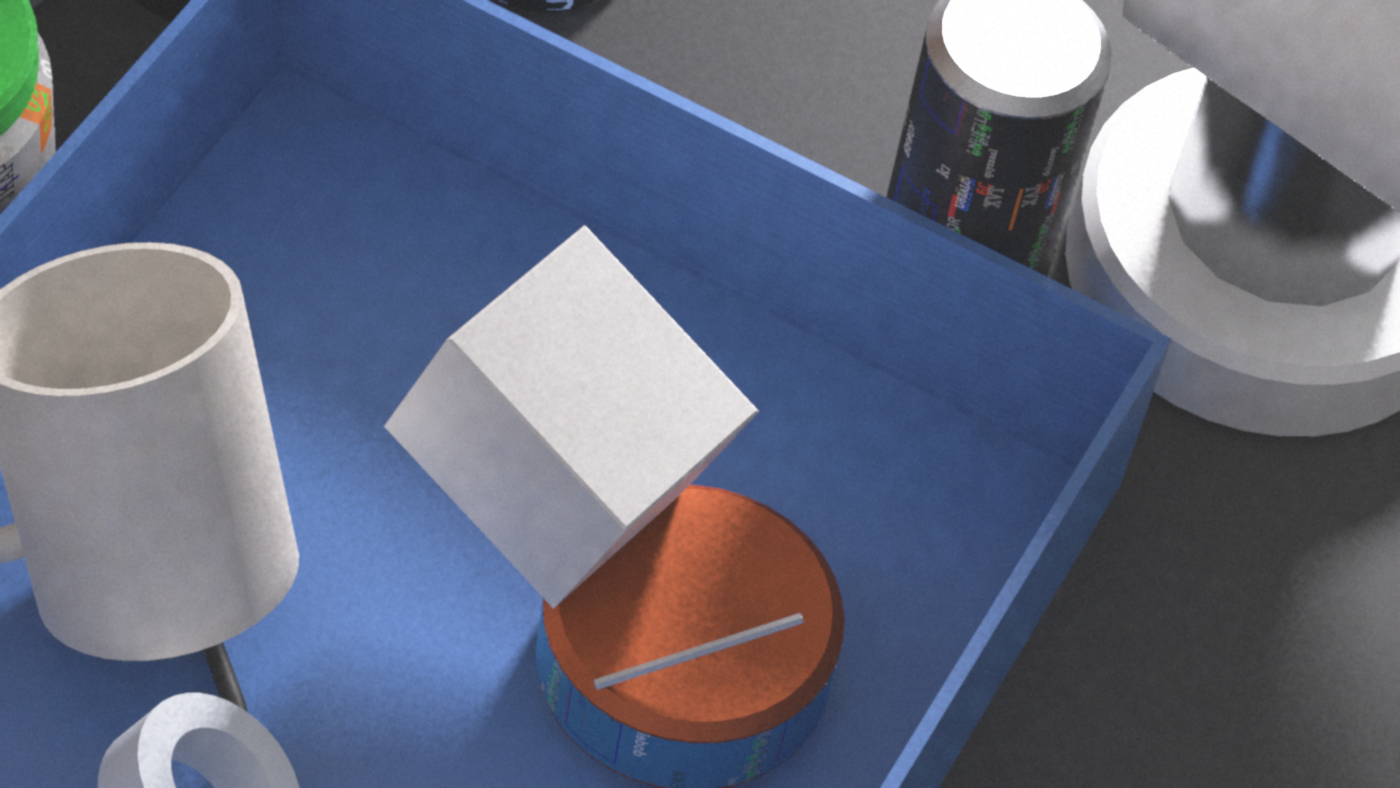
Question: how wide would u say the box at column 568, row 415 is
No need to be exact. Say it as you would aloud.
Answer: eighty-two millimetres

